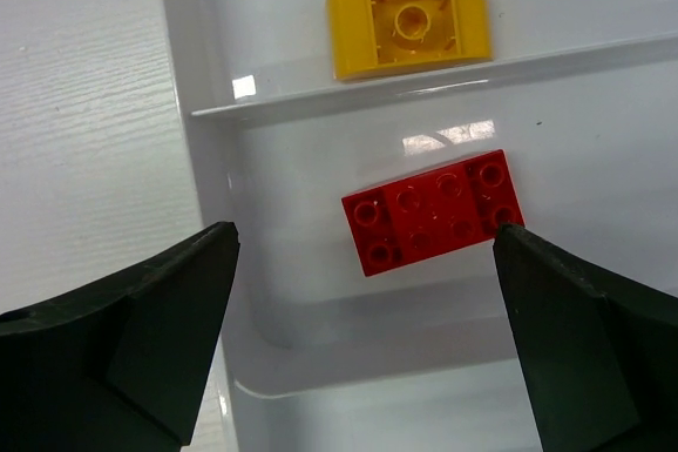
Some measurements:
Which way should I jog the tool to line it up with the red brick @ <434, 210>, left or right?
In this image, the red brick @ <434, 210> sits on the gripper's right.
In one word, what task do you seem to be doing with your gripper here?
Picking
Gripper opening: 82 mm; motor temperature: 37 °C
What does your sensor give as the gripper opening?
My gripper opening reads 82 mm.
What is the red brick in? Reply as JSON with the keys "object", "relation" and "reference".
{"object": "red brick", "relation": "in", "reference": "white tray compartment"}
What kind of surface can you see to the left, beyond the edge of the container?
A pale, wood-grained surface
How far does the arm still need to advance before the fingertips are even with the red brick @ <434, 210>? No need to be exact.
The forward offset of the red brick @ <434, 210> from the gripper's fingertips along the gripper's axis is 2 cm.
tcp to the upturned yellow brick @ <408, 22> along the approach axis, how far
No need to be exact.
In the pointing direction, the distance still to close between the jaws and the upturned yellow brick @ <408, 22> is 7 cm.
